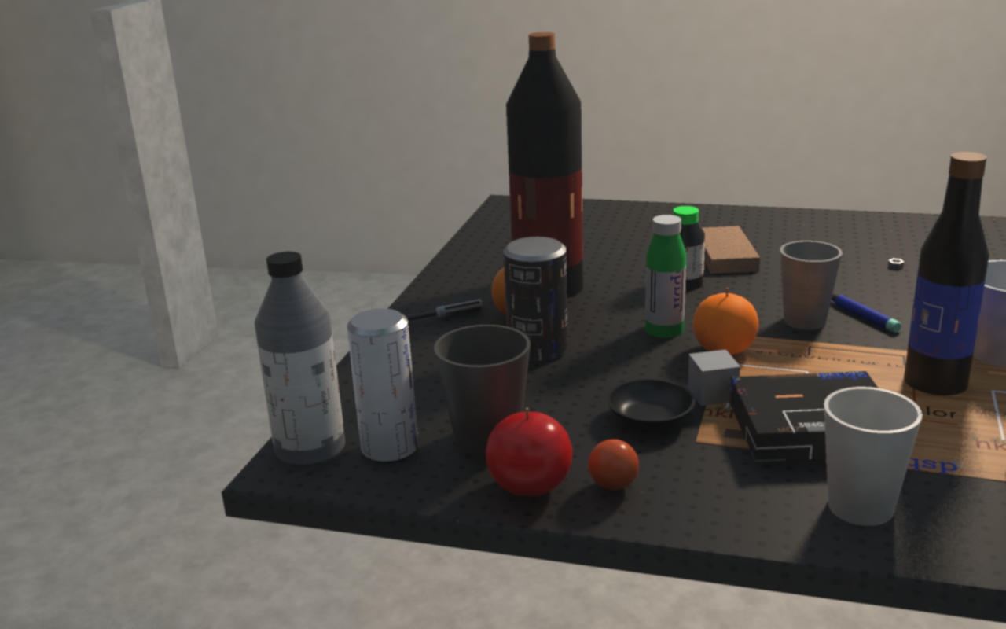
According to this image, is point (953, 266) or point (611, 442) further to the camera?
point (953, 266)

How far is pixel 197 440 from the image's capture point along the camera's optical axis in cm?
270.9

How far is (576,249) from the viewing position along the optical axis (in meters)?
1.24

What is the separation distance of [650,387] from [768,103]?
7.965ft

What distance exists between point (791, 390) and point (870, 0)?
2.45 m

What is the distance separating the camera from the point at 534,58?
116.4 cm

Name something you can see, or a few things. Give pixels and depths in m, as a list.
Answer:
- bottle [949,286]: 0.955 m
- can [537,294]: 1.067 m

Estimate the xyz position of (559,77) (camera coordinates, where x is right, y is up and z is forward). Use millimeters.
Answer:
(65, 269, 1166)

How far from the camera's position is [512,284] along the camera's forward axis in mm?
1073

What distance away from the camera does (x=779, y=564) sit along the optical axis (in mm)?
782

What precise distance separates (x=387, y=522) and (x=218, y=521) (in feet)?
5.35

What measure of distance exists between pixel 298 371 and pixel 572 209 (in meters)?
0.45

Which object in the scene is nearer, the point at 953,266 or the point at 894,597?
the point at 894,597

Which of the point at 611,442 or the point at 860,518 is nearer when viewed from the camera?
the point at 860,518

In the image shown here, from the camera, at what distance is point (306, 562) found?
221.9 cm

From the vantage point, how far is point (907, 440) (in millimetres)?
780

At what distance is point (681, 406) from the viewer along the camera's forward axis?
988mm

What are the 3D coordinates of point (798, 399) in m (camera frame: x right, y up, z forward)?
(0.272, -0.079, 0.946)
